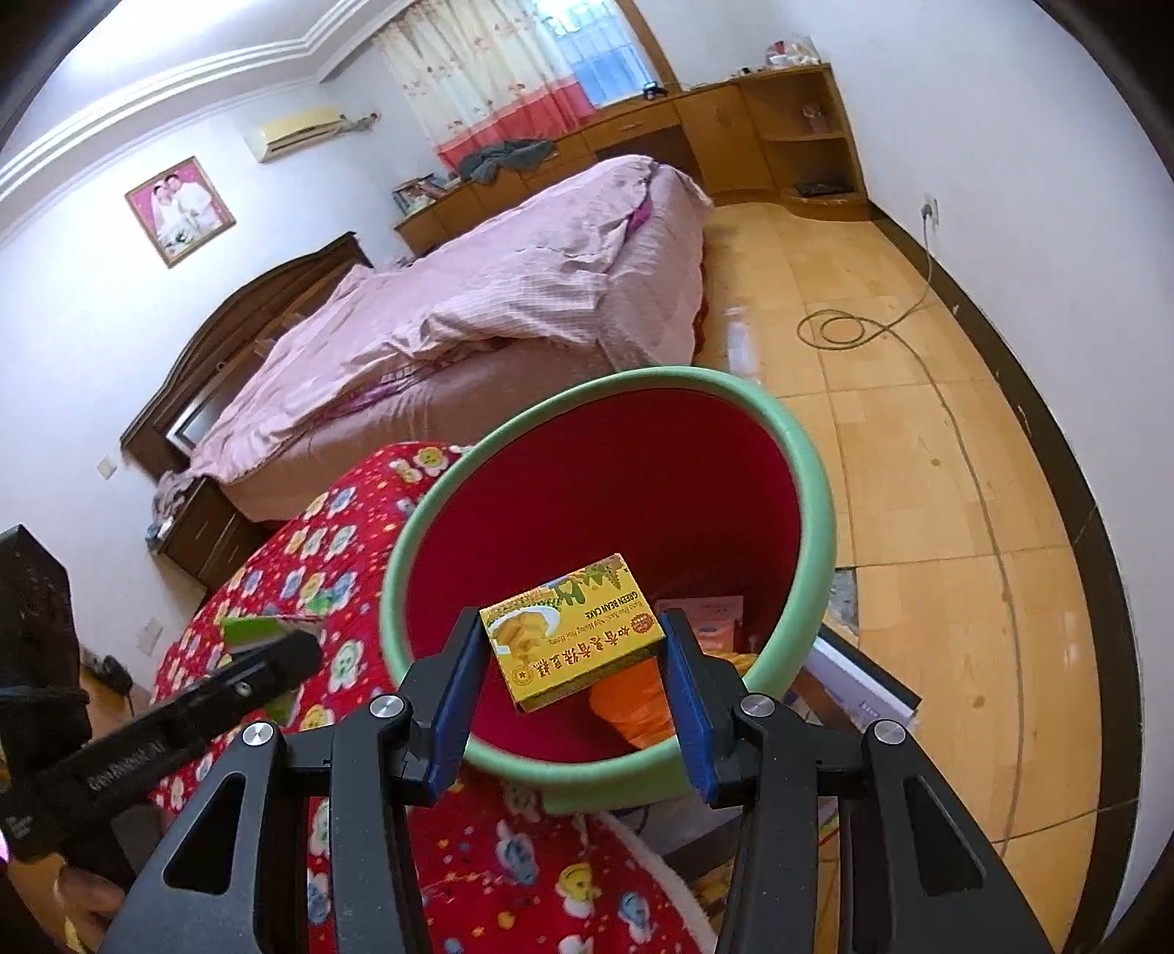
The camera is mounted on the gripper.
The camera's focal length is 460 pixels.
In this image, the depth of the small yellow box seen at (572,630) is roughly 10.9 centimeters.
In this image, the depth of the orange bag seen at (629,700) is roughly 34.7 centimeters.
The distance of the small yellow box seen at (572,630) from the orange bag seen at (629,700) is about 27.6 centimeters.
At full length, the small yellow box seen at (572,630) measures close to 4.0 centimeters.
